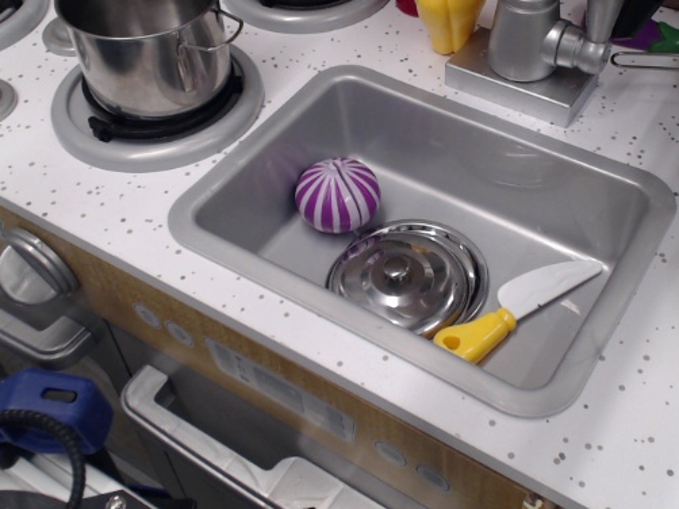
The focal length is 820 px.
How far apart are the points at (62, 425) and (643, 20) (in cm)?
32.4
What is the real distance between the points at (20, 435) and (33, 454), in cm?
1.0
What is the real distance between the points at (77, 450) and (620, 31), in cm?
32.1
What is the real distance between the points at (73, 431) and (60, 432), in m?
0.005
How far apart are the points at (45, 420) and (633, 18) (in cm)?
32.6
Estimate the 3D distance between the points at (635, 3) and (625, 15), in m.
0.01
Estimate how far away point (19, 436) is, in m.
0.29
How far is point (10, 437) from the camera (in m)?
0.29
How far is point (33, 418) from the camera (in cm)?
29.5
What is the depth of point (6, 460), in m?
0.28
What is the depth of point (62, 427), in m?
0.29
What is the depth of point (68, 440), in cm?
28.9
